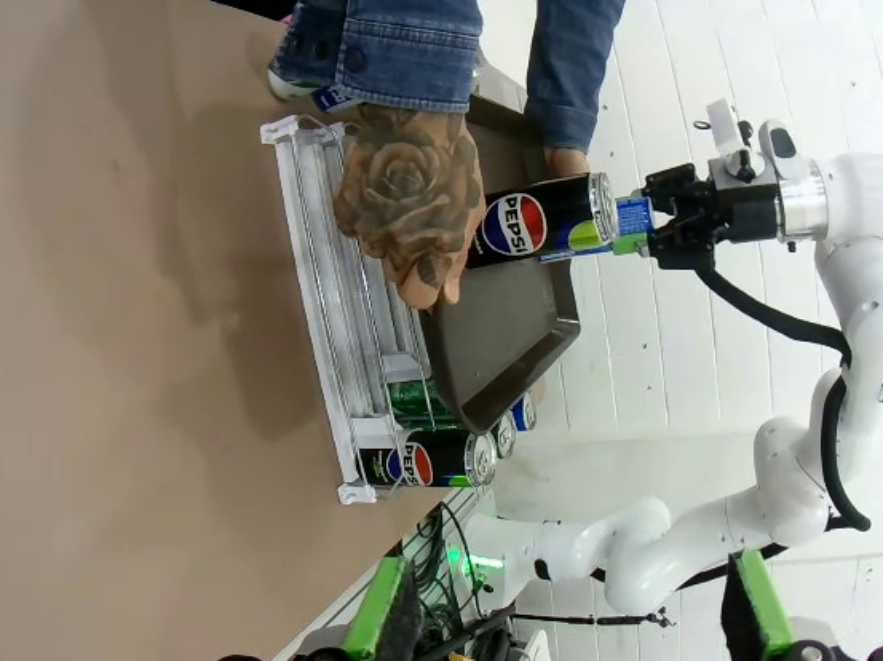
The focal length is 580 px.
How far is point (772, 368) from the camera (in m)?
1.768
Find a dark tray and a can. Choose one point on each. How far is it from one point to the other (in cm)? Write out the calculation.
Dark tray: pixel (492, 344), depth ≈ 58.5 cm
Can: pixel (431, 459), depth ≈ 53.3 cm
Offset across the image ≈ 12.4 cm
Depth offset = 58.5 − 53.3 = 5.2 cm
Total distance = √(offset across the image² + depth offset²) = √(12.4² + 5.2²) = 13.4 cm
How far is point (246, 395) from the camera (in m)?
0.461
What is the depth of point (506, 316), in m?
0.622
